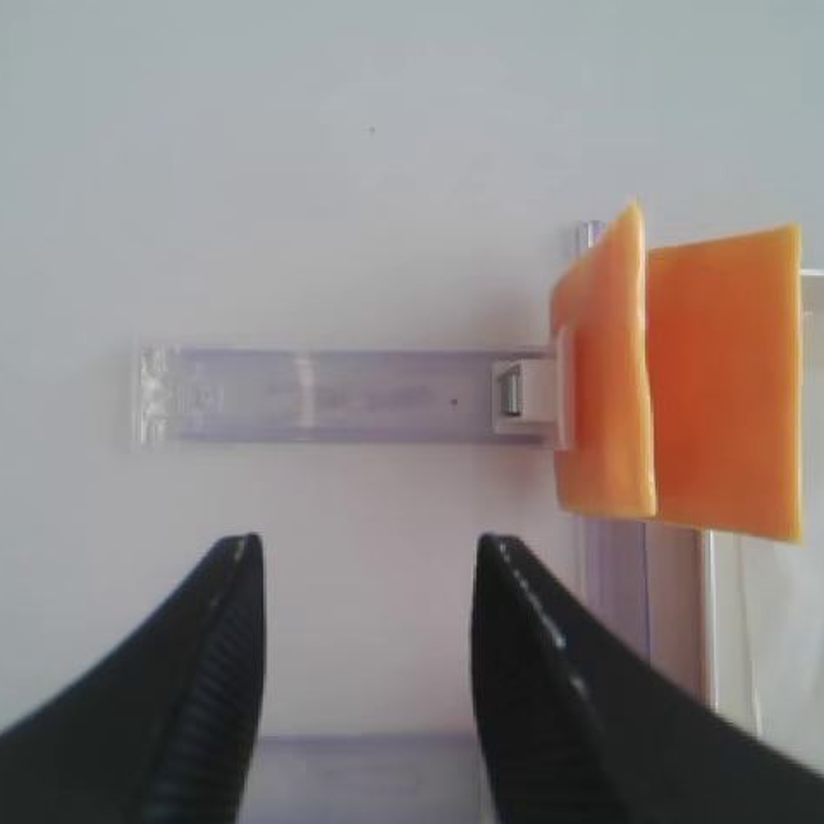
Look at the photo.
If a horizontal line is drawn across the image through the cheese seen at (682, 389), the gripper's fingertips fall below it.
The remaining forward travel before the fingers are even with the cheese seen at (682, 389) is 14.0cm.
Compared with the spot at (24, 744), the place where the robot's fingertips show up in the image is higher.
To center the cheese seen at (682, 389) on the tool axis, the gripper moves 10.0cm right and 3.0cm down.
